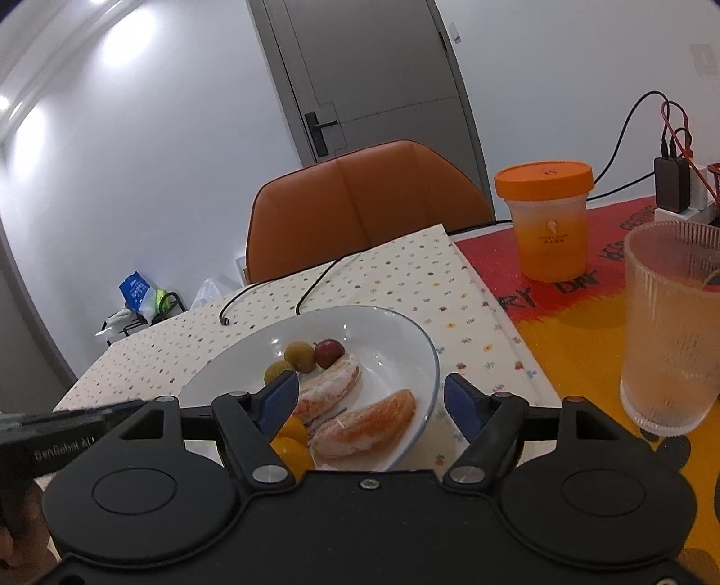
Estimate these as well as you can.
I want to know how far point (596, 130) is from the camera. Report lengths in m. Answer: 0.64
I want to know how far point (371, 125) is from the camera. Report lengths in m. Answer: 1.48
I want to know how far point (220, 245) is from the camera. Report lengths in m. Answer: 1.70
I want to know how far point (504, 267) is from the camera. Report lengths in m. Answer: 0.36
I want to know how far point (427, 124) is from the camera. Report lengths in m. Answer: 1.48
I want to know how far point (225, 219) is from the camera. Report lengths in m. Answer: 1.65
